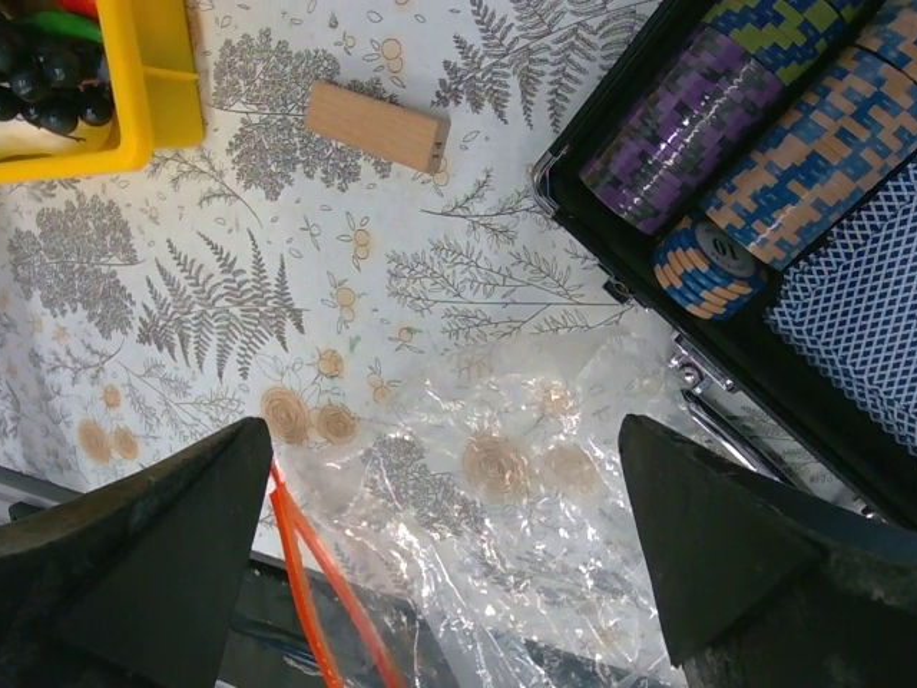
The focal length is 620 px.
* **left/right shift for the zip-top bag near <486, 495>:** Right: 0.023m
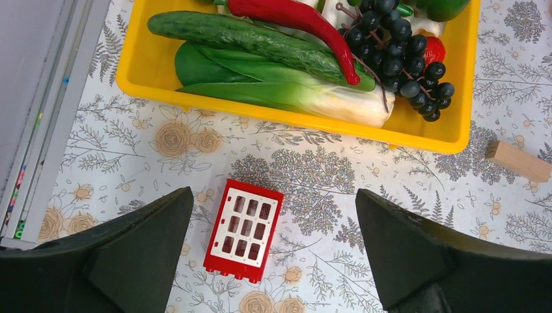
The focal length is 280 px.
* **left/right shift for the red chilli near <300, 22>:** Right: 0.024m
